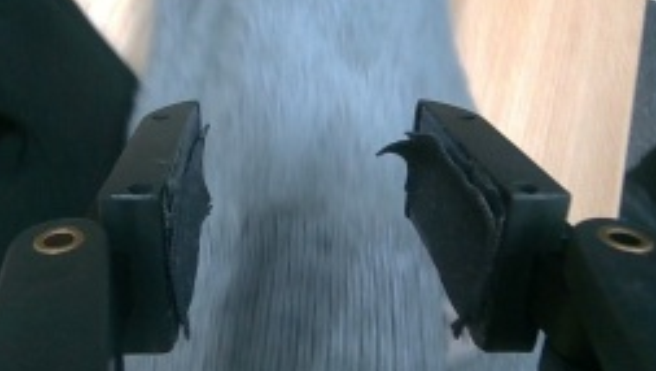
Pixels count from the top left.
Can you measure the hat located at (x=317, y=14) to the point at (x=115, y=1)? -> Around 3.0 inches.
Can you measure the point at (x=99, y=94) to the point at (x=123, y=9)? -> Around 1.6 inches.
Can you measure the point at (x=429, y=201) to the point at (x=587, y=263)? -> Around 1.5 inches.
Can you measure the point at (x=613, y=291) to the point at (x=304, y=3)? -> Around 6.3 inches.
